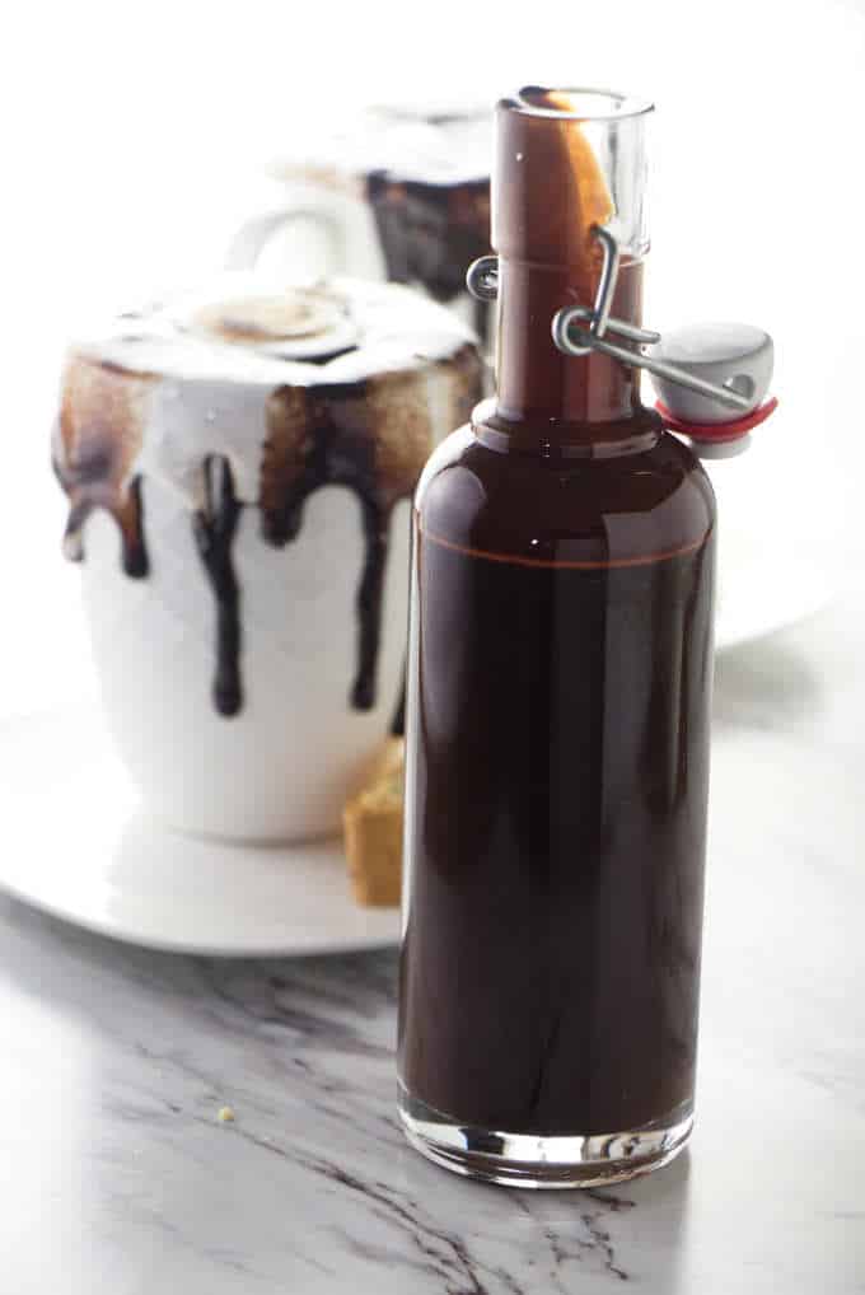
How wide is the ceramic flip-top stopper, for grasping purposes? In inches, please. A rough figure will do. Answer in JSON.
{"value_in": 1}
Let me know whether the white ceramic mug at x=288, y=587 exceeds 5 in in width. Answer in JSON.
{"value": false}
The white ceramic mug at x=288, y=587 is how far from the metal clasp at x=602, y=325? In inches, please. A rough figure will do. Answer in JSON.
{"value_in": 6}
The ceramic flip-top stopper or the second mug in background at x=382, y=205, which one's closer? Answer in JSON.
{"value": "ceramic flip-top stopper"}
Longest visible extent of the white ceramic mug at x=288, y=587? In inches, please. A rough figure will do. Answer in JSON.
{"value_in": 5}
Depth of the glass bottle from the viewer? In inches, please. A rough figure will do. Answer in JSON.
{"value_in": 23}
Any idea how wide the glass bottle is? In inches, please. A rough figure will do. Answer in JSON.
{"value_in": 2}
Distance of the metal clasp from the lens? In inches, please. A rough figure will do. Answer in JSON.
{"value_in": 22}
